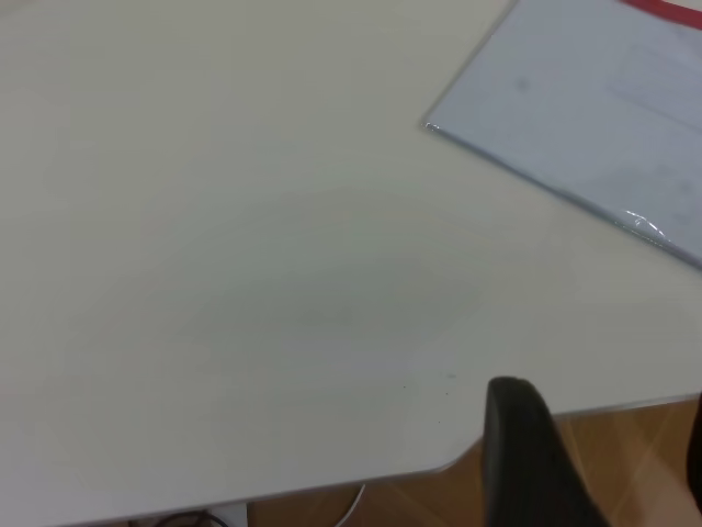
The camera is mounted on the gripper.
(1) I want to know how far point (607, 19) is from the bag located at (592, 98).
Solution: 91 mm
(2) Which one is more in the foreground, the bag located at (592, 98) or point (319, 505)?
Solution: the bag located at (592, 98)
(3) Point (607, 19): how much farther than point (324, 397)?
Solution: 146 mm
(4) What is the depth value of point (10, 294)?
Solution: 493 mm
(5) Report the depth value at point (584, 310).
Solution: 497 mm
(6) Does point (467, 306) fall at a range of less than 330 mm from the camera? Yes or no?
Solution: no
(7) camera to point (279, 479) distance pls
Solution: 445 mm
